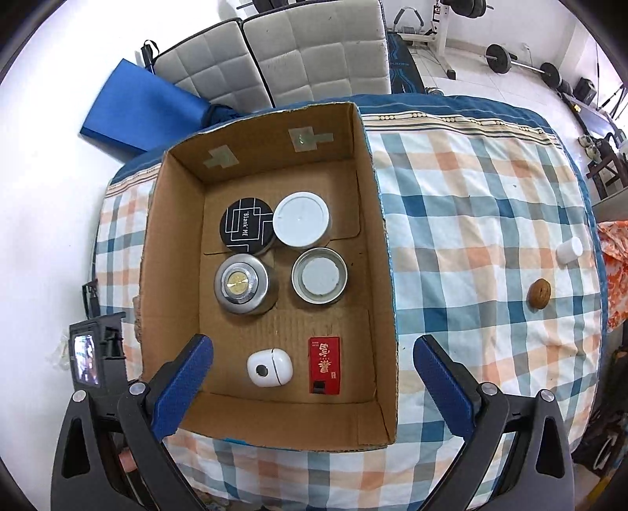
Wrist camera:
Query: I want a half-size crop that includes the part of the cardboard box at pixel (173, 244). Which half do I discard, left or right?
Result: right
Query: If the two vertical halves of the frame changed places, would the part of the checked cloth at pixel (471, 236) be found to the left of the centre line?
Result: yes
Query: If this photo were rotated 90 degrees clockwise, would the cardboard box at pixel (173, 244) end up nearer the bottom or top?
Result: top
